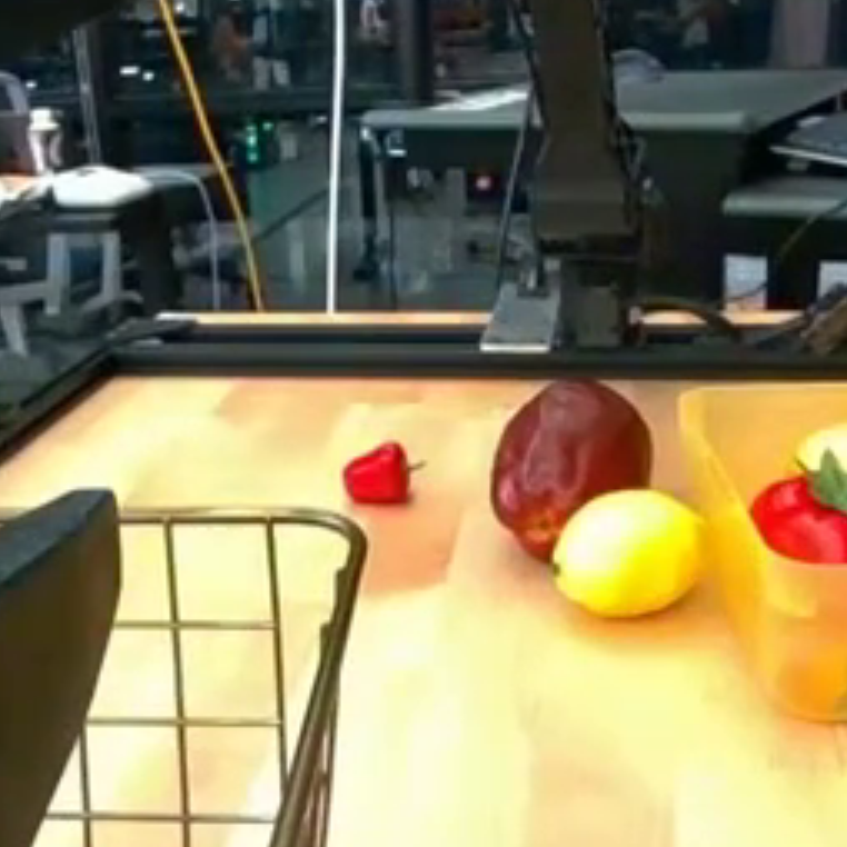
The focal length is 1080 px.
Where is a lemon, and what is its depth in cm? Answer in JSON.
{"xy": [631, 535], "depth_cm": 44.9}
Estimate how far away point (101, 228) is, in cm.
204.7
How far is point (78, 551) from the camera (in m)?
0.092
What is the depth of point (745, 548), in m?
0.411
